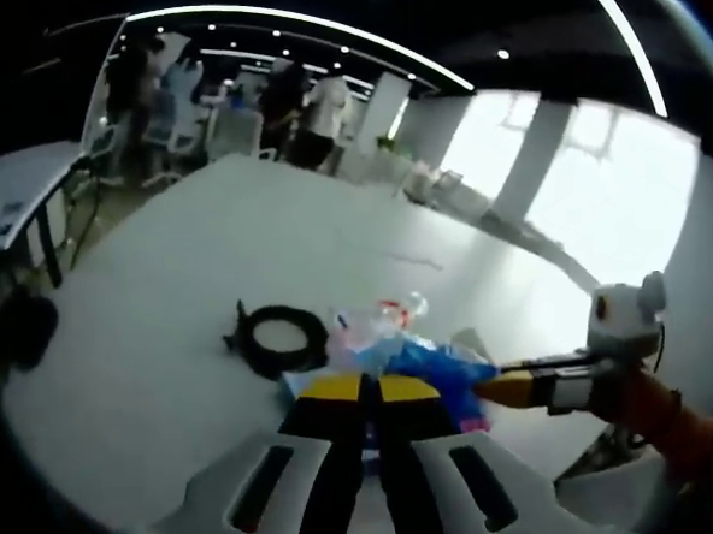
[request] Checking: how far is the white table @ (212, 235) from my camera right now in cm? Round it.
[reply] Roughly 40 centimetres
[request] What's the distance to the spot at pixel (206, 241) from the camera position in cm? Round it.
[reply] Roughly 38 centimetres
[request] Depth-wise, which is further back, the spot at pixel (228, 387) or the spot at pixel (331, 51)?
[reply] The spot at pixel (331, 51)
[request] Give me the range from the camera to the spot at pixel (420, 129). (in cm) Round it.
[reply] Roughly 503 centimetres
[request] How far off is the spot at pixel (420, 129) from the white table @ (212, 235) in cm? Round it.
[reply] Roughly 579 centimetres
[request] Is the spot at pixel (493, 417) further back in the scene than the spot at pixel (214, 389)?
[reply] Yes
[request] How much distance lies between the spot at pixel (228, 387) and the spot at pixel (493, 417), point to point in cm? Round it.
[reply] Roughly 33 centimetres
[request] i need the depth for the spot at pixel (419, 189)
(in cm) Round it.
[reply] Roughly 318 centimetres
